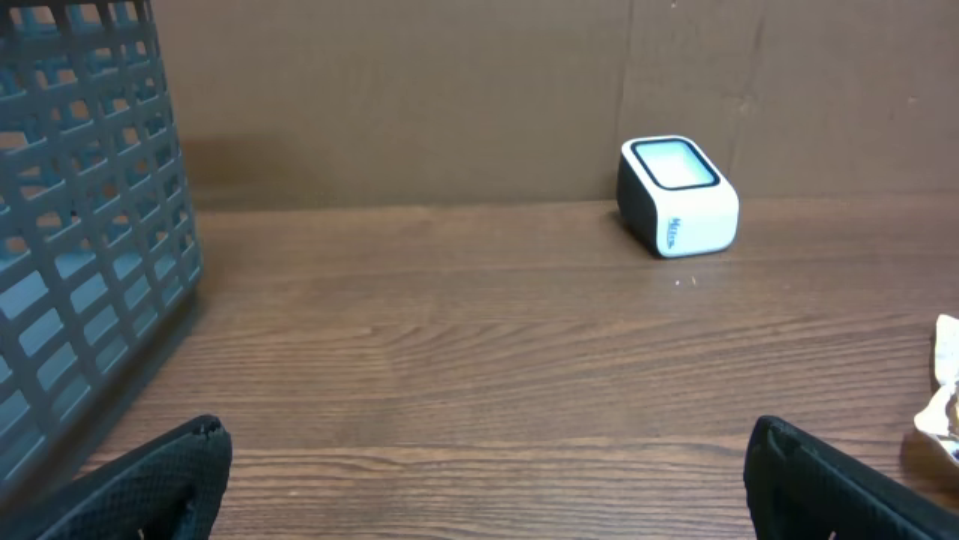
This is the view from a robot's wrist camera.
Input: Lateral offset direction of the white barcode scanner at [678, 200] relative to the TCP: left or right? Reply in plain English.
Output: Relative to my fingers, the white barcode scanner at [678, 200] is on my right.
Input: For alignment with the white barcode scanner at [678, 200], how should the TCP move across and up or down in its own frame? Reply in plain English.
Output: The in-plane displacement from the gripper axis to the white barcode scanner at [678, 200] amounts to 191 millimetres right and 74 millimetres down.
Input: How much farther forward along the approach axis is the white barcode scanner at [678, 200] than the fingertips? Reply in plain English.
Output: The approach-axis offset between the TCP and the white barcode scanner at [678, 200] is 386 millimetres.
